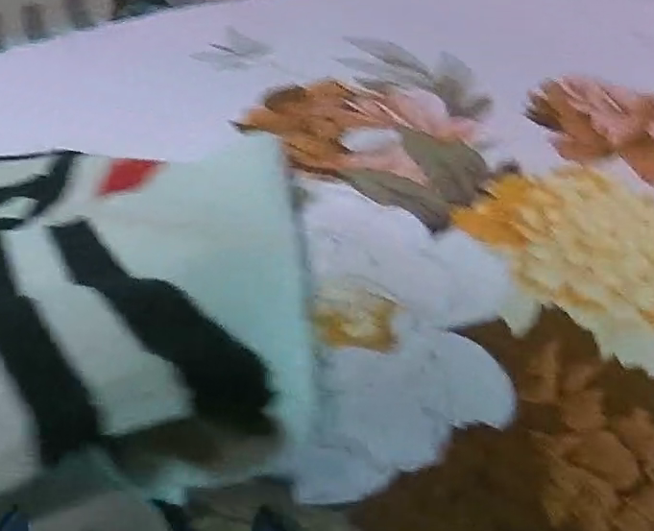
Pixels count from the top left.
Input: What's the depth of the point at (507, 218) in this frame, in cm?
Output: 31.1 cm
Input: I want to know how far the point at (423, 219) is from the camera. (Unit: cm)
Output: 30.9 cm
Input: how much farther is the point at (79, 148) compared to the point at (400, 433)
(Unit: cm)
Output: 14.5 cm
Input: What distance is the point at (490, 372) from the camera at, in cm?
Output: 24.0 cm
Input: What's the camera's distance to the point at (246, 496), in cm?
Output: 19.5 cm
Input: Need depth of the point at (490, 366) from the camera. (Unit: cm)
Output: 24.2 cm
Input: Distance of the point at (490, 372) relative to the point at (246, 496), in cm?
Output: 9.6 cm
